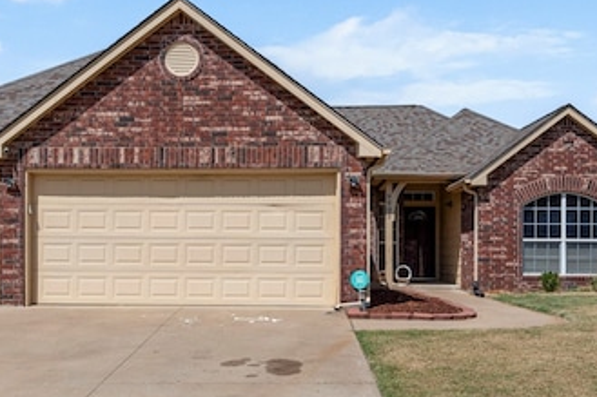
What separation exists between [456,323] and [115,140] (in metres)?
7.40

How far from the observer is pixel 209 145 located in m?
14.6

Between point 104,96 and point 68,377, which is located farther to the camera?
point 104,96

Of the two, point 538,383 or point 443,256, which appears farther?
point 443,256

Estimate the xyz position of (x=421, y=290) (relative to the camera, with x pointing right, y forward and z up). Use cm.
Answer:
(312, 1886, -236)

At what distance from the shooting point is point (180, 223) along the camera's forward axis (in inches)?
581

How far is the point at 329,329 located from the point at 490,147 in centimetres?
1124

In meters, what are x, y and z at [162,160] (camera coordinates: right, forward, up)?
(-2.68, 14.58, 0.74)

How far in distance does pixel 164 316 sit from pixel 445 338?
519 cm

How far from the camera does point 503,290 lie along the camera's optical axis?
61.0 ft

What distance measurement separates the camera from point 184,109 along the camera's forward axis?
48.1 ft

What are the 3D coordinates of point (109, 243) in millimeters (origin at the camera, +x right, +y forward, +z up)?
(-3792, 14687, -910)

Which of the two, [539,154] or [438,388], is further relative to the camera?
[539,154]

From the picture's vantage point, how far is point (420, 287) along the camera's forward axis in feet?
67.0

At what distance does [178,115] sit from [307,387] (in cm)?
806

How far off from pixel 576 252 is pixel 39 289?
13.0 m

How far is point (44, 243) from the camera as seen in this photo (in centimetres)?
1469

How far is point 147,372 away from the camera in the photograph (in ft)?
28.3

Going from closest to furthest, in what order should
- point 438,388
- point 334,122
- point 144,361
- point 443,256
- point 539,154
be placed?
point 438,388 → point 144,361 → point 334,122 → point 539,154 → point 443,256

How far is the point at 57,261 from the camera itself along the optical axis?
1469 cm

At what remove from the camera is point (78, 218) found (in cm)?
1476

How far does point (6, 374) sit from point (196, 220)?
21.7 ft

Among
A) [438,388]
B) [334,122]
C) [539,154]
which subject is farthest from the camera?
[539,154]
